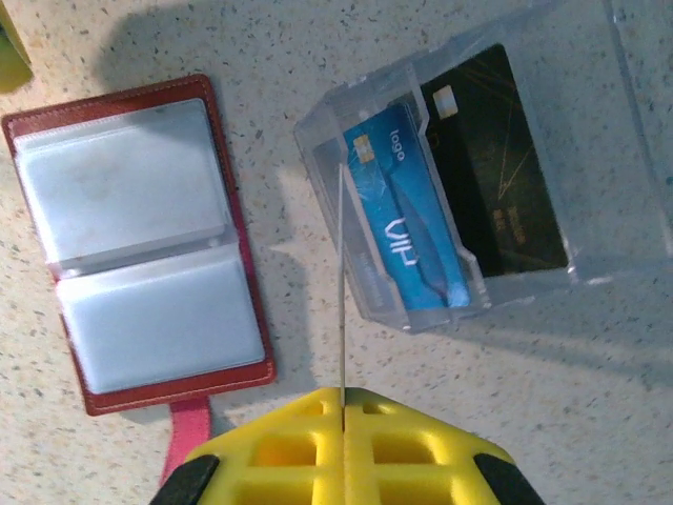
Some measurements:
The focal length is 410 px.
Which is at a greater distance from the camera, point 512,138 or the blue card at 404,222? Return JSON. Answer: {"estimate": "blue card at 404,222"}
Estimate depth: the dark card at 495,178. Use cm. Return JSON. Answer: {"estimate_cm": 15.8}
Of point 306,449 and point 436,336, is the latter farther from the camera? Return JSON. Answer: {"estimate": true}
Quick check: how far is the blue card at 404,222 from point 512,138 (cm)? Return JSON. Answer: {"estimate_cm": 5.2}
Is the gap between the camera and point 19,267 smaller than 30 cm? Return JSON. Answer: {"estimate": true}
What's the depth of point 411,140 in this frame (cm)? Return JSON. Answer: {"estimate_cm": 16.0}
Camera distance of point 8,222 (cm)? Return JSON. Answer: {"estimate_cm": 21.1}
